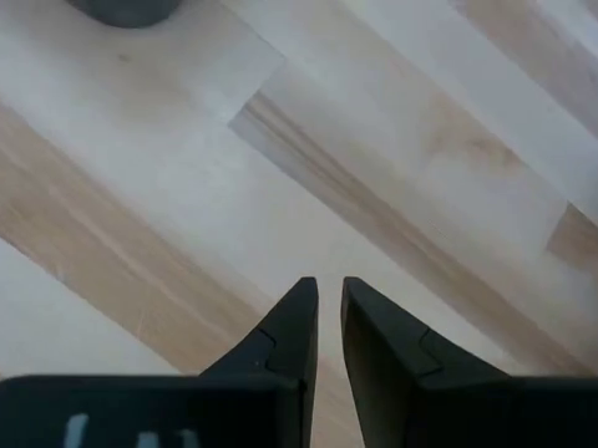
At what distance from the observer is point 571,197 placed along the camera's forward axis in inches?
8.31

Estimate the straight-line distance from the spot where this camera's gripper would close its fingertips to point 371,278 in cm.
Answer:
7.3

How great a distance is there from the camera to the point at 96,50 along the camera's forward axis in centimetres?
16.4

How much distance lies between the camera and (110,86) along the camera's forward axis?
0.535ft

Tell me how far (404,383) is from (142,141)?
0.462ft

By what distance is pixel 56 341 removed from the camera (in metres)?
0.14

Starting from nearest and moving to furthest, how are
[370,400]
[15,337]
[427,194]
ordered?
[370,400] < [15,337] < [427,194]

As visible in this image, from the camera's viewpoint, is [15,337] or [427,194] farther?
[427,194]

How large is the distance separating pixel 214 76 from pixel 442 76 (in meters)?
0.11

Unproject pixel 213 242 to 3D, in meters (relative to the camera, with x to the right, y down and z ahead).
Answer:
(-0.035, 0.007, 0.164)

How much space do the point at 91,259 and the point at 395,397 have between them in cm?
12.8

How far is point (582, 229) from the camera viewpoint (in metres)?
0.21

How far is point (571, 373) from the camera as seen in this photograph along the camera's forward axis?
0.20 meters

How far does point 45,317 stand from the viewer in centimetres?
14.5

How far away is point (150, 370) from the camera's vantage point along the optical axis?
151mm

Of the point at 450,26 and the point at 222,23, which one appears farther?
the point at 450,26

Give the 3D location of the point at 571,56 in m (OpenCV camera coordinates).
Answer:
(0.152, -0.094, 0.226)

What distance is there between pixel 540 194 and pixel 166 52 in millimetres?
192

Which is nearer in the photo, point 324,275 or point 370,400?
point 370,400

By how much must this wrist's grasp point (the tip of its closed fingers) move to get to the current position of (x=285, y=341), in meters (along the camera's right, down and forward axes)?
(-0.011, 0.002, -0.041)

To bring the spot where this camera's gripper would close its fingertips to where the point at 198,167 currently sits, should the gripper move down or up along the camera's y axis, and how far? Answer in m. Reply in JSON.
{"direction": "up", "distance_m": 0.042}

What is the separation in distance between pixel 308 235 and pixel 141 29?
113 millimetres

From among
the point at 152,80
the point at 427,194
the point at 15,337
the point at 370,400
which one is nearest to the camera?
the point at 370,400

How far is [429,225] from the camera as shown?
18.9cm

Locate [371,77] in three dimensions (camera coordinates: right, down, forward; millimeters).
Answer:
(35, -70, 193)

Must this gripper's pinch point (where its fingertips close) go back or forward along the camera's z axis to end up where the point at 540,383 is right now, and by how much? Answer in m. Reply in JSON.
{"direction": "back", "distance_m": 0.073}

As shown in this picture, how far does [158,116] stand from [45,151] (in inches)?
1.77
